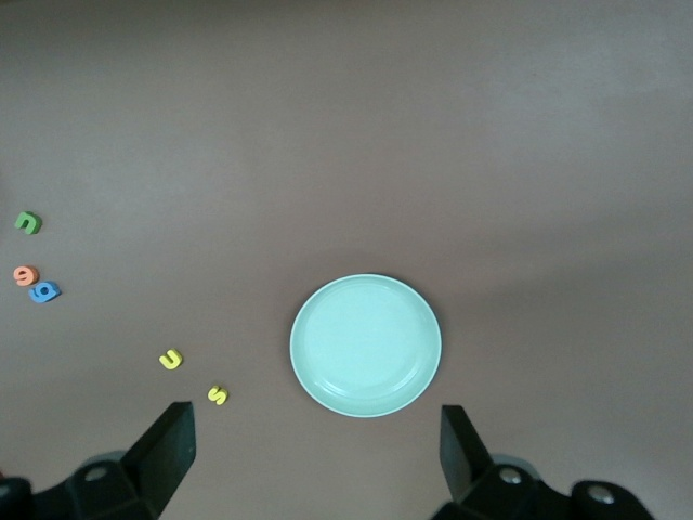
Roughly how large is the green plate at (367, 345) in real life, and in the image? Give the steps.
True size ≈ 20.0 cm
Opposite edges: (289, 346), (442, 346)
Size in pixels = 442 − 289 = 153 px
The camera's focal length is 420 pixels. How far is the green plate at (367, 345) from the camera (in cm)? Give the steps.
Distance = focal length × true size / size in pixels = 420 × 20.0 / 153 = 54.9 cm
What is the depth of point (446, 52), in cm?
50.7
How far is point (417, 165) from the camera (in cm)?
53.0
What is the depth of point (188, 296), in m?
0.561
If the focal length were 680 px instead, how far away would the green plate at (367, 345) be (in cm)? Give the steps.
Distance = focal length × true size / size in pixels = 680 × 20.0 / 153 = 88.9 cm
